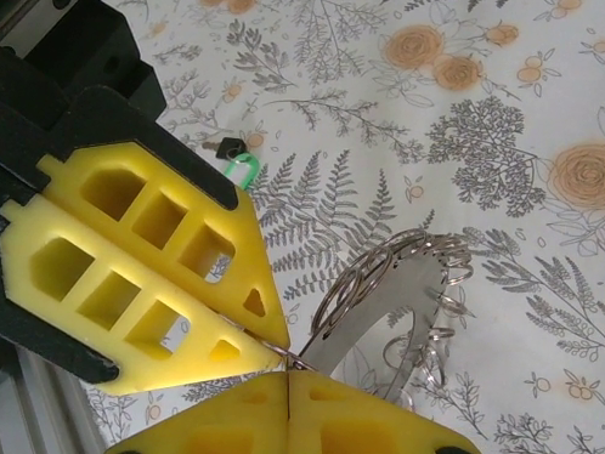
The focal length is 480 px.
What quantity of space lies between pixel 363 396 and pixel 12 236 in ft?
0.235

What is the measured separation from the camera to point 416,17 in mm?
344

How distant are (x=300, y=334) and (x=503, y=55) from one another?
0.218 metres

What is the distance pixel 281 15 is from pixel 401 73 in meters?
0.133

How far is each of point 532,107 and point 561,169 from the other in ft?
0.148

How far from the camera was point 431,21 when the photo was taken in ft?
1.110

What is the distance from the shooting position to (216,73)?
39.1 cm

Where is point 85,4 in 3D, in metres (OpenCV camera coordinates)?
(-0.058, -0.059, 0.122)

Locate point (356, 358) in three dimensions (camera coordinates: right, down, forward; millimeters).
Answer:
(29, 70, 255)

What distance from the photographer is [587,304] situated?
0.231 metres

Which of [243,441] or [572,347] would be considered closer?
[243,441]

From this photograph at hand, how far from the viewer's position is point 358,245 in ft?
0.927

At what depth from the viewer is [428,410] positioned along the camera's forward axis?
0.767ft

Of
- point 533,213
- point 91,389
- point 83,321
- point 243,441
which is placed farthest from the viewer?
point 91,389

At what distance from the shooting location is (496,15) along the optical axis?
0.321 m

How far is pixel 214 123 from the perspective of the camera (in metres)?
0.367

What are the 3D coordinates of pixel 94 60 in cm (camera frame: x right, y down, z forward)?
(-5.6, -4.5, 12.3)

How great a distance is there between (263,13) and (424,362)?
31.5 cm

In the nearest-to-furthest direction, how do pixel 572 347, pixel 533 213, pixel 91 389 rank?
pixel 572 347 → pixel 533 213 → pixel 91 389

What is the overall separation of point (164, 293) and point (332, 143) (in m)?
0.239

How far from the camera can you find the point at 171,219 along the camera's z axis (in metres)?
0.103

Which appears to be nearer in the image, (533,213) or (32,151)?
(32,151)

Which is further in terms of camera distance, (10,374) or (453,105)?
(10,374)
